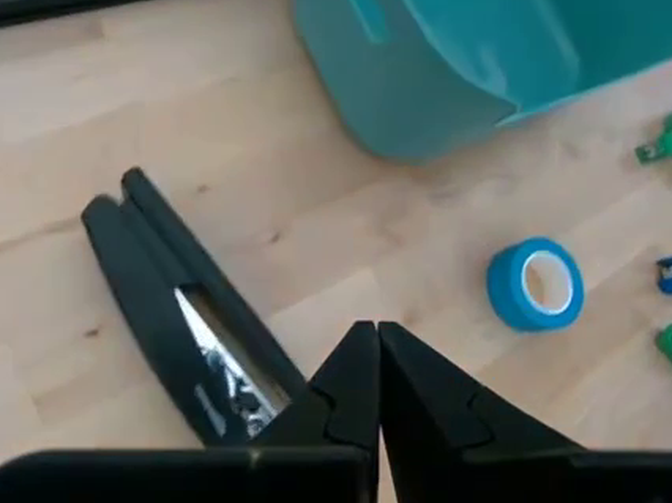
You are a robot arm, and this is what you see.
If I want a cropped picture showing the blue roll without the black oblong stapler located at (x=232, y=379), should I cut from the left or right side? left
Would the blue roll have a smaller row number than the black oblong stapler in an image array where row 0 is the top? yes
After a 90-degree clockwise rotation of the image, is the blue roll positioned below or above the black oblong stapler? below
